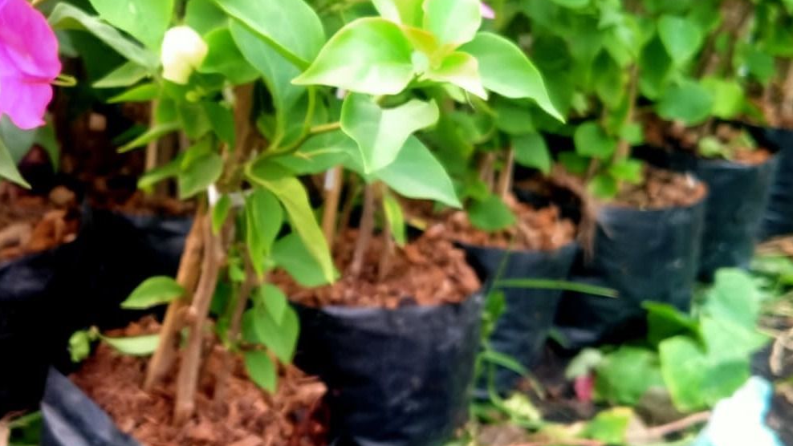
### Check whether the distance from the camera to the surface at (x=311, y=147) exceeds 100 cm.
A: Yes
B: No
B

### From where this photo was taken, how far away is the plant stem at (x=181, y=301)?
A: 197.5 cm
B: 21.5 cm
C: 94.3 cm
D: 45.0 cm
C

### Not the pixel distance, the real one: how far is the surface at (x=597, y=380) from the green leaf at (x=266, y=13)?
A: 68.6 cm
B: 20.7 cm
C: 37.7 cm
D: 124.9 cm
A

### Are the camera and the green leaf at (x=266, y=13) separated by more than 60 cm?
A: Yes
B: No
A

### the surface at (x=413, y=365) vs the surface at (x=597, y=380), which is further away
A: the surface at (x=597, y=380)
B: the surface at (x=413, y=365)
A

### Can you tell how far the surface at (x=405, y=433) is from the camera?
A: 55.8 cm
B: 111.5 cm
B

